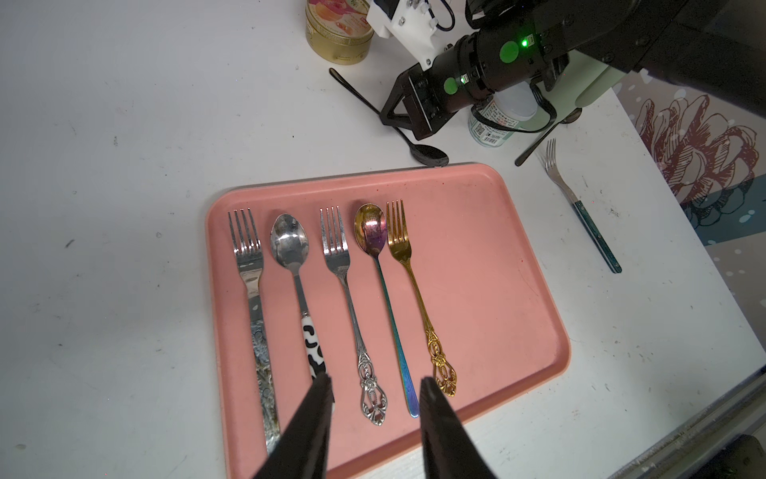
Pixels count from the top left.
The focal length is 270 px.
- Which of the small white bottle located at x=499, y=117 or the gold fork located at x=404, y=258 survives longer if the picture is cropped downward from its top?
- the gold fork
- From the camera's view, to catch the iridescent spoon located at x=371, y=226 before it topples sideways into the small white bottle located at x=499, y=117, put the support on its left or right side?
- right
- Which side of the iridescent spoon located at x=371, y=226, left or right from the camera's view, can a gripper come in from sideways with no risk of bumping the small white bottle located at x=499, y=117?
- left
